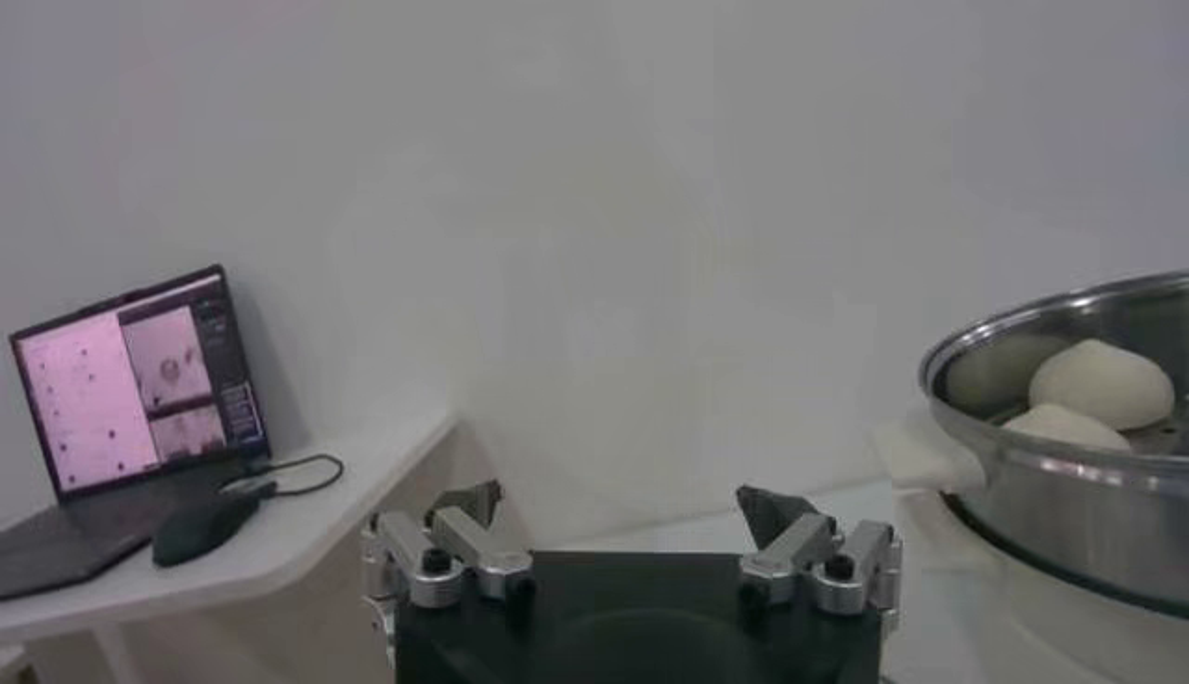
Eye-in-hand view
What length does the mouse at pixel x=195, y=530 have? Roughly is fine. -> I'd guess 11 cm.
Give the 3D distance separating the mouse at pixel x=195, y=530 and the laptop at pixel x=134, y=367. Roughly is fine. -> Best guess: 40 cm.
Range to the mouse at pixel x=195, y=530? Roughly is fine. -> That's 51 cm.
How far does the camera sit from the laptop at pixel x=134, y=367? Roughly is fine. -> Roughly 79 cm.
